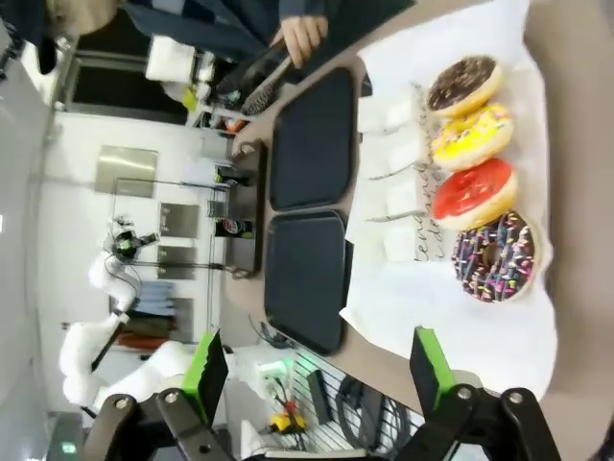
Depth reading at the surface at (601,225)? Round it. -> Looks like 9 inches.
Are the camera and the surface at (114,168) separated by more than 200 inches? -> no
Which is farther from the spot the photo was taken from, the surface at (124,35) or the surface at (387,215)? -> The more distant is the surface at (124,35).
